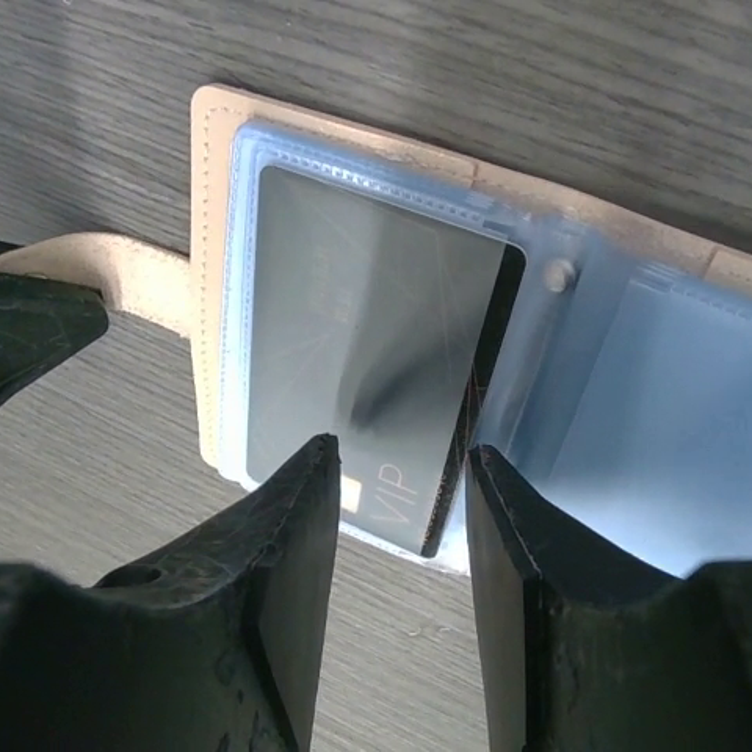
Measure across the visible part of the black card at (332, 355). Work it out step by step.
Real size ~ 5.4 cm
Opposite edges: (253, 330), (480, 402)
Size in the image = sqrt((480 - 253)**2 + (402 - 330)**2) = 238 px
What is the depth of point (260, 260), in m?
0.144
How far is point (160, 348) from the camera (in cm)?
17.9
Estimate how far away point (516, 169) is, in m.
0.121
